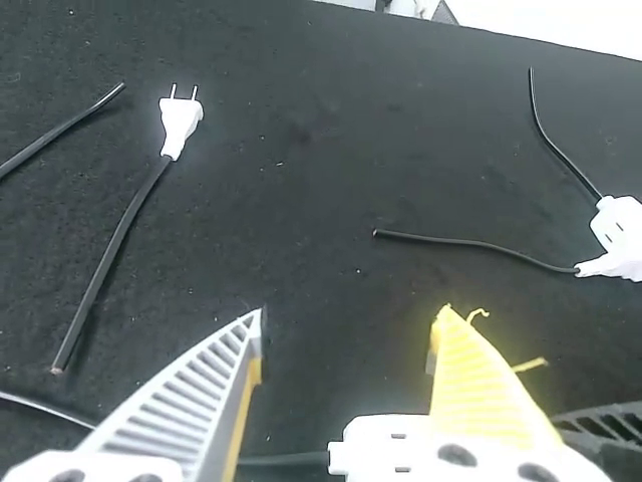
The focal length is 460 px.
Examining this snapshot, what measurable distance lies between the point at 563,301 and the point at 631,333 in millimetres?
41

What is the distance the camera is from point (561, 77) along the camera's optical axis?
411mm

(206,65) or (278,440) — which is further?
(206,65)

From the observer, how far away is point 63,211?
225 millimetres

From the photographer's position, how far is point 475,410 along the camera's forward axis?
8.3 centimetres

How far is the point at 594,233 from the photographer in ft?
0.982

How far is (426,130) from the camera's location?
1.072ft

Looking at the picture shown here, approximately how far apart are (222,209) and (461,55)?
0.275 meters

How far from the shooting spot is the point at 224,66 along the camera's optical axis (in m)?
0.320

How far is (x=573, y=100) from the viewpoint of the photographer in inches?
15.43

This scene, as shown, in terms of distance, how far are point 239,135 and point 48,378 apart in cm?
16.8

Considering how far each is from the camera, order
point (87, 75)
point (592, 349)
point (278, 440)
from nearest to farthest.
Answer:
point (278, 440)
point (592, 349)
point (87, 75)

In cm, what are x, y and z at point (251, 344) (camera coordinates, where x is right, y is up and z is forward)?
(-1.4, -2.6, 10.8)

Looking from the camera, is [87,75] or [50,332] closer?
[50,332]

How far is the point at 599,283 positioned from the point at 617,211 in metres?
0.048

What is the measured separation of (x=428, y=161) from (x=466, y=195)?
0.034 metres

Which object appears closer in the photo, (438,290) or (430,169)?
(438,290)

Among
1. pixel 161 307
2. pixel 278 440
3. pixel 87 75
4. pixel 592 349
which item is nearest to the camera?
pixel 278 440

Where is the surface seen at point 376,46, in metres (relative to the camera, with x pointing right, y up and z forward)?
(0.055, 0.156, 0.379)

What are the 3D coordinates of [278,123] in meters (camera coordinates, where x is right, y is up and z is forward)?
(-0.021, 0.073, 0.298)

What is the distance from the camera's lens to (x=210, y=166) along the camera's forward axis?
0.864ft

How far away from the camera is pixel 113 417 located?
81 mm
